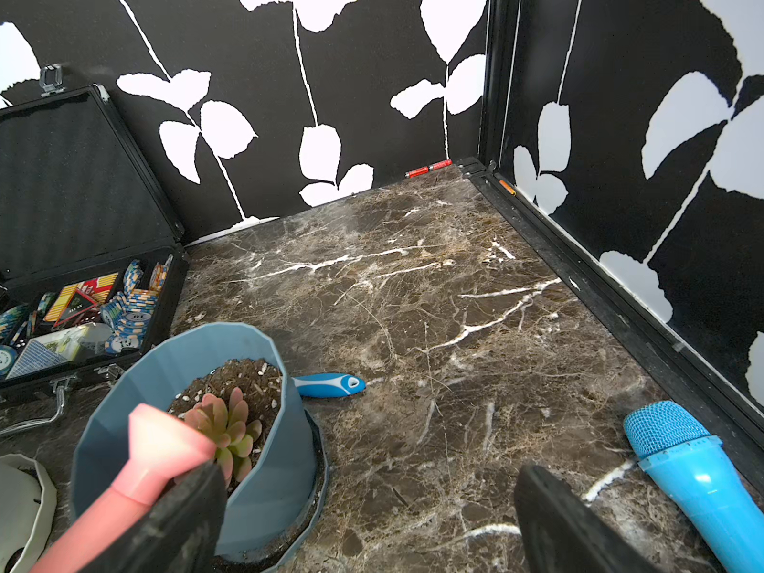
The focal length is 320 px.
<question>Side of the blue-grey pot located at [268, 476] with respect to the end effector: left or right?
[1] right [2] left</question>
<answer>[2]</answer>
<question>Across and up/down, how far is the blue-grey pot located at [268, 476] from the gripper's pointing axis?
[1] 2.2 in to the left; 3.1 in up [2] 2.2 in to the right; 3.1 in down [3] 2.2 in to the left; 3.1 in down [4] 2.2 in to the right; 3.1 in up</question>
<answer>[3]</answer>
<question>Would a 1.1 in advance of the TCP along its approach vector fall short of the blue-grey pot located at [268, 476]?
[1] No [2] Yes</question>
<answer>[2]</answer>
